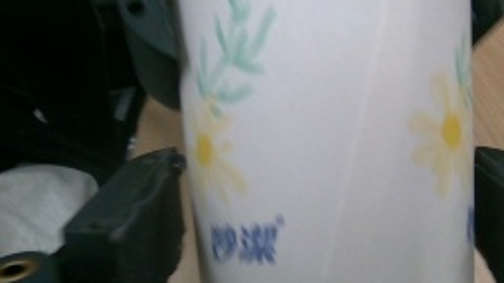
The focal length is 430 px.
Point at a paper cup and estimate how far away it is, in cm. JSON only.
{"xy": [323, 0], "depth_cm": 6.7}
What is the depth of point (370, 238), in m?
0.07
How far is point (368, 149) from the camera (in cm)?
6.7
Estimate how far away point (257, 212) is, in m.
0.08
